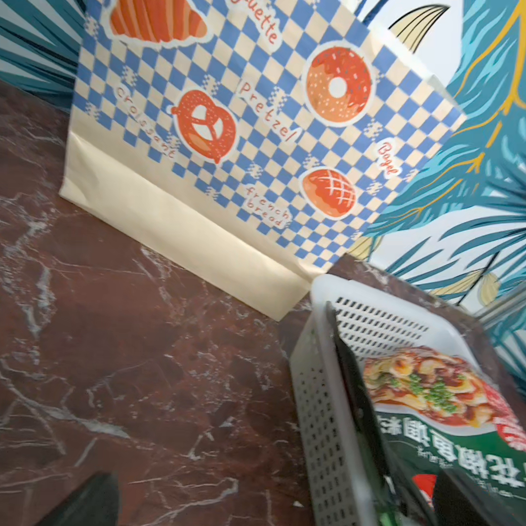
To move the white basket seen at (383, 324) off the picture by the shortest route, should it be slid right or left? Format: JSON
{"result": "right"}
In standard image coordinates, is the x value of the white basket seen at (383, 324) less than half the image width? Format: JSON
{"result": "no"}
